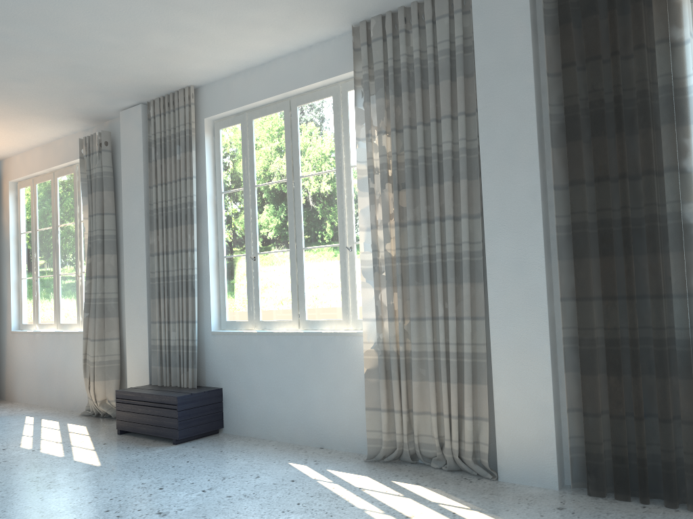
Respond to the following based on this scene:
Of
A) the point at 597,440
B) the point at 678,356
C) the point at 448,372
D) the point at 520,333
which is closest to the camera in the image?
the point at 678,356

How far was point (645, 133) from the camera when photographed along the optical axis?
3.25m

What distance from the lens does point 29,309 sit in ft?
25.7

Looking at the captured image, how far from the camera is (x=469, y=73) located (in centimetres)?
399

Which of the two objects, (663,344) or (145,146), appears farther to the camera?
(145,146)

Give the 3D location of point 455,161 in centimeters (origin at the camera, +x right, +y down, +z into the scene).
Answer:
(73, -71, 403)

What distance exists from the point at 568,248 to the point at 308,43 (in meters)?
2.64

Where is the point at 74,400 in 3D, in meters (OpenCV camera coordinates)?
(-3.16, 1.55, 6.97)

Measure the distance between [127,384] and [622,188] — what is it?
196 inches

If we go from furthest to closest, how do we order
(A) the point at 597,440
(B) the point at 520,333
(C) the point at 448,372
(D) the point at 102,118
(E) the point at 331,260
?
(D) the point at 102,118
(E) the point at 331,260
(C) the point at 448,372
(B) the point at 520,333
(A) the point at 597,440

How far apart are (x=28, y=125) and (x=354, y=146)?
4102 mm

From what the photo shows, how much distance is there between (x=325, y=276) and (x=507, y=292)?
1.65 meters

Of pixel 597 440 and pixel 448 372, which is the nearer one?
pixel 597 440

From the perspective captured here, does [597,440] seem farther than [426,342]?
No

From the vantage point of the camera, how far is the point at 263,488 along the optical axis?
3.79 m

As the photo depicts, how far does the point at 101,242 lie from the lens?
6333 mm

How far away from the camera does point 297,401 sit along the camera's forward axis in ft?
16.1

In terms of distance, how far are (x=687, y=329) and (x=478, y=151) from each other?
1.61m

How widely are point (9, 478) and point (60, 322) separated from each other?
3.37m

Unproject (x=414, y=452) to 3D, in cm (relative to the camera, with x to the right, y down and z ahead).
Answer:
(47, 129, 417)

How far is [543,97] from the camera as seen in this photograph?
12.2 feet

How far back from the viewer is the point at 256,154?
5.36 metres

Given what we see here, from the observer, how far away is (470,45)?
3.99 m
